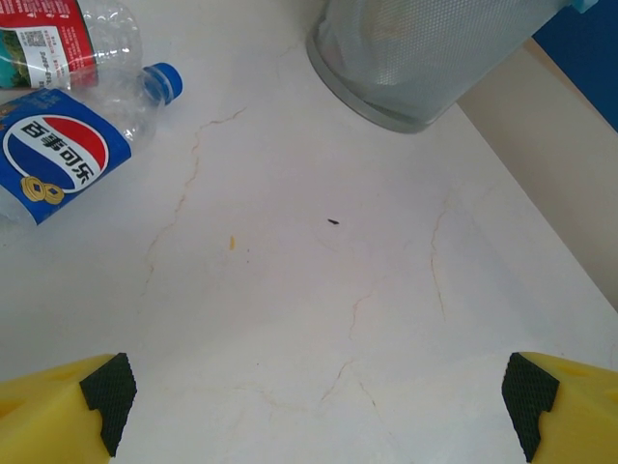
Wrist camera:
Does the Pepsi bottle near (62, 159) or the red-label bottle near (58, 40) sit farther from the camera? The red-label bottle
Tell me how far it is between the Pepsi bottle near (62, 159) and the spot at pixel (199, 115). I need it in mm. 149 millimetres
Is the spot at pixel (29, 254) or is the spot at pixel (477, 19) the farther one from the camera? The spot at pixel (477, 19)
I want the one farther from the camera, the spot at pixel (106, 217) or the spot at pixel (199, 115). The spot at pixel (199, 115)
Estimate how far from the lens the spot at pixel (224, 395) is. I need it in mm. 238 millimetres
